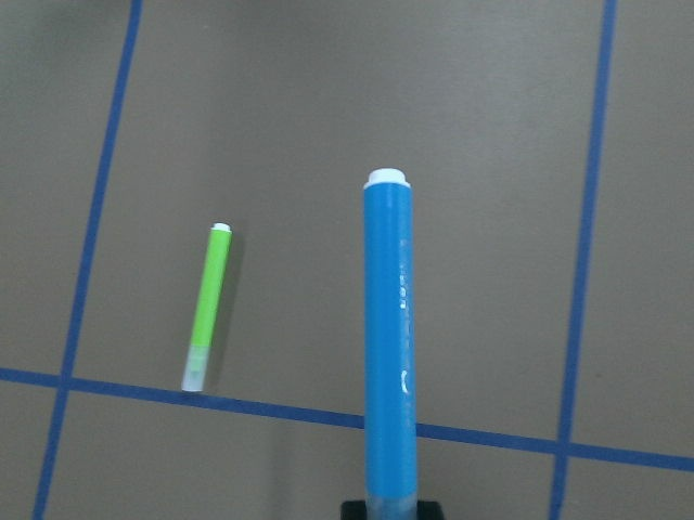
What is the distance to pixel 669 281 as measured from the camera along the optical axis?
0.380m

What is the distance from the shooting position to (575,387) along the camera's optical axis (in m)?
0.375

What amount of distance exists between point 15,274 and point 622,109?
0.518 m

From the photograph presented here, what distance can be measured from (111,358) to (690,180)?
0.480 metres

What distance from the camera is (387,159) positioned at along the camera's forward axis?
409mm

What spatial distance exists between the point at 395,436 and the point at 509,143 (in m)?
0.318

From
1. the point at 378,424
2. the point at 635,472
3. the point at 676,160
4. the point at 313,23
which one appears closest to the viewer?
the point at 378,424

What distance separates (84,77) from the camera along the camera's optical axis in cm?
43.9

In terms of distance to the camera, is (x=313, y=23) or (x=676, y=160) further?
(x=313, y=23)

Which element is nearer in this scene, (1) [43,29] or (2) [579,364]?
(2) [579,364]

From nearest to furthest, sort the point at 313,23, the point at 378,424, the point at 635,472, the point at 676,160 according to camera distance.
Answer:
the point at 378,424 → the point at 635,472 → the point at 676,160 → the point at 313,23

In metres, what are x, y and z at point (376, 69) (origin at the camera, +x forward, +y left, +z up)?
(0.420, -0.025, 0.158)

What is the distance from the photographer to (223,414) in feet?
1.289

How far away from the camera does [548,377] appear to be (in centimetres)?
37.8

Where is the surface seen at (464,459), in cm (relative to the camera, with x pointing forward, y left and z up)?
(37.5, -8.8, -15.1)

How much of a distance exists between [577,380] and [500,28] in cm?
29.0

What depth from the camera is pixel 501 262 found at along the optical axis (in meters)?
0.391

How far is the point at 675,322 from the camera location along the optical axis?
1.233 ft

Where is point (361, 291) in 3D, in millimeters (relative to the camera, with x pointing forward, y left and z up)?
(397, -11, -27)

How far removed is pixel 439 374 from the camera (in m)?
0.384

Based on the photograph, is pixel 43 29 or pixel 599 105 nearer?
pixel 599 105

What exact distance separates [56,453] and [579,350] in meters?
0.418

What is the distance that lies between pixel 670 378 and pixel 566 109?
0.726ft
